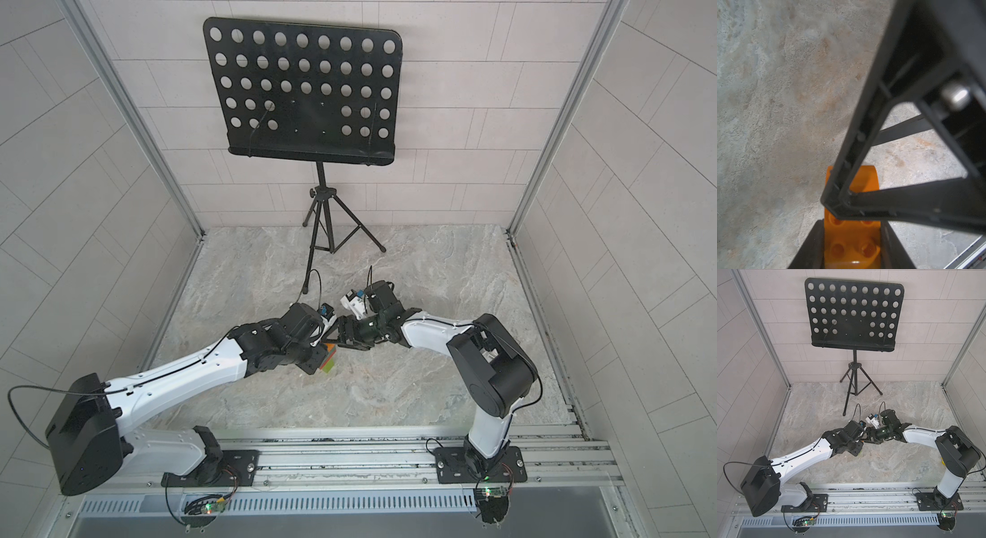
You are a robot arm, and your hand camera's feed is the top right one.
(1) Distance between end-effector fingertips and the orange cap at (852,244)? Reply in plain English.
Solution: 19 mm, roughly.
